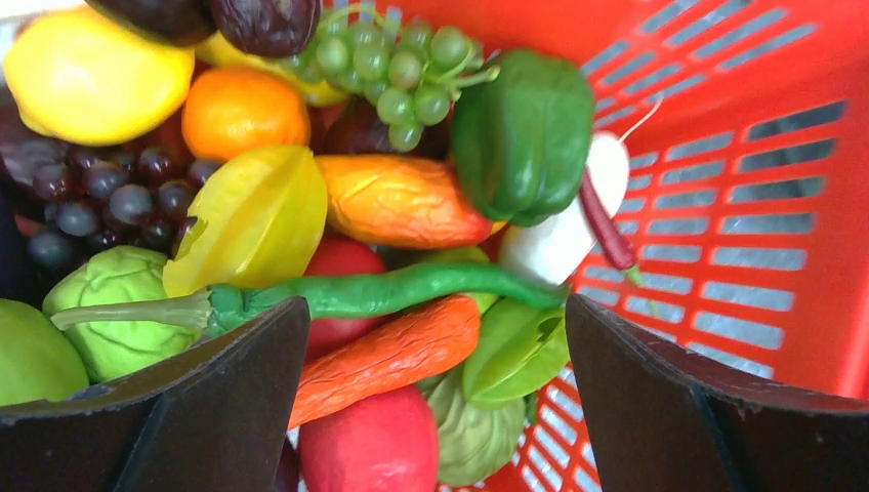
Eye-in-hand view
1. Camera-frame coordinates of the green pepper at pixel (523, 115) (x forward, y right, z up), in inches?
(8.4, 1.6, 2.5)
